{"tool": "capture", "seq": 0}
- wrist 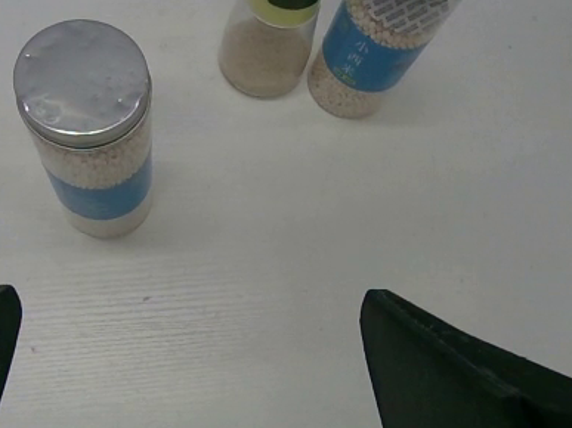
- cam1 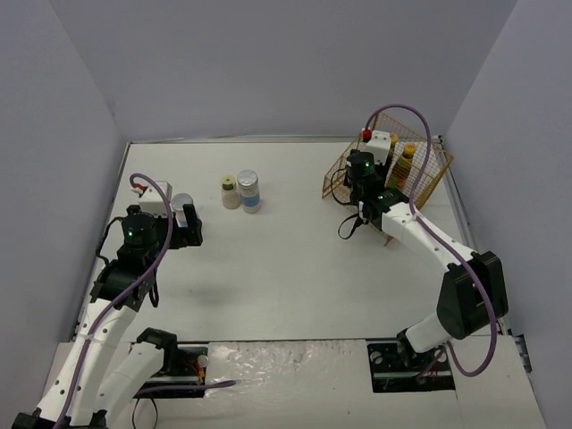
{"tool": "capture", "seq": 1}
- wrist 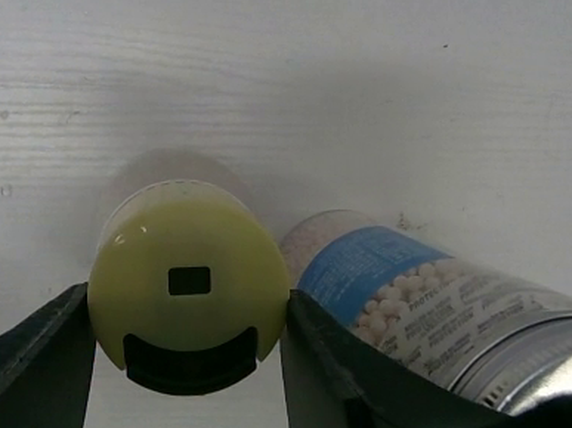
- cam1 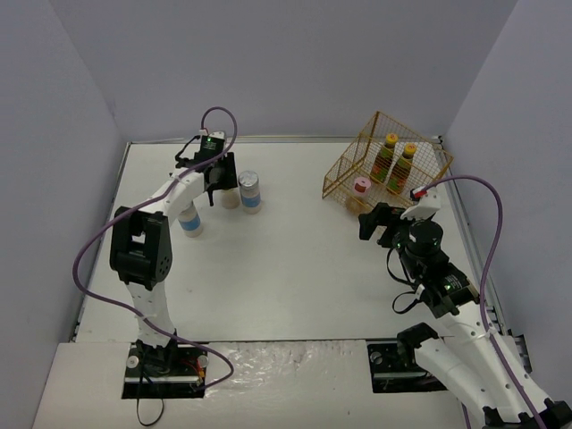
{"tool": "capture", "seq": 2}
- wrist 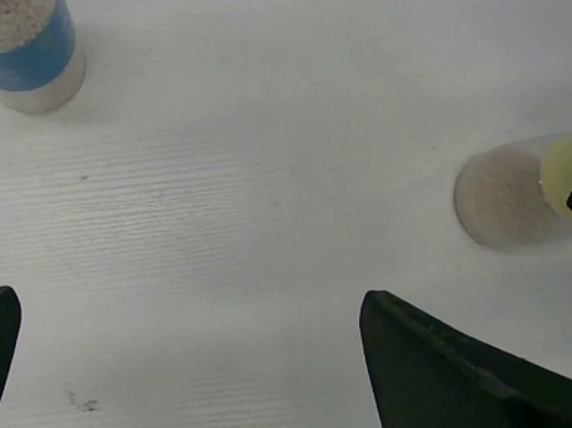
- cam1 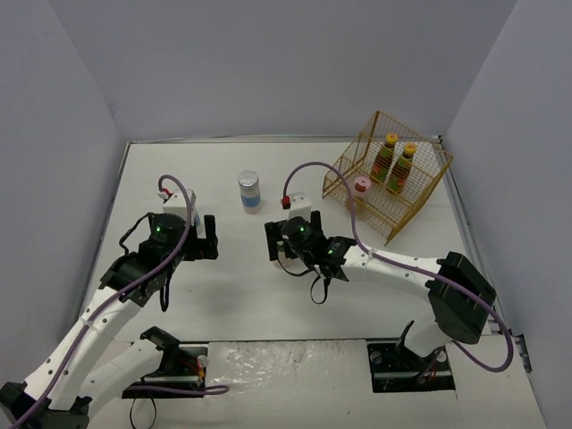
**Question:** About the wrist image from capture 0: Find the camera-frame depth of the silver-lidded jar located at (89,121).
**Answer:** 22.7 cm.

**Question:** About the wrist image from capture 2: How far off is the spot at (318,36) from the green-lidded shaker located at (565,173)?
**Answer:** 16.2 cm.

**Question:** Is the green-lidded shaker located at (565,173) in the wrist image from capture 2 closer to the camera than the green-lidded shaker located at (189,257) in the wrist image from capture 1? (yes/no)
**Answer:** No.

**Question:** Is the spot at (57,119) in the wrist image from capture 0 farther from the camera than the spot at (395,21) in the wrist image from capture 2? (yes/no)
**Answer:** No.

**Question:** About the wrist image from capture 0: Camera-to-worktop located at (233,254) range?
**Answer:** 37.5 cm.

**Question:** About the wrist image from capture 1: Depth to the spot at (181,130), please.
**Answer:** 22.3 cm.

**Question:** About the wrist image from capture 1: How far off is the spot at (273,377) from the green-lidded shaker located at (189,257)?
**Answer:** 13.7 cm.

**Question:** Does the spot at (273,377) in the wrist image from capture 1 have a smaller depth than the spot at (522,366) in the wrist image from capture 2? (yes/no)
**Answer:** No.

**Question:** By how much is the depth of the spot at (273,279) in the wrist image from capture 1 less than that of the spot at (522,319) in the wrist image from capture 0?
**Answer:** 27.5 cm.

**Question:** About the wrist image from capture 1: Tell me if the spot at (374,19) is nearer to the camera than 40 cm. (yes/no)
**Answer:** Yes.

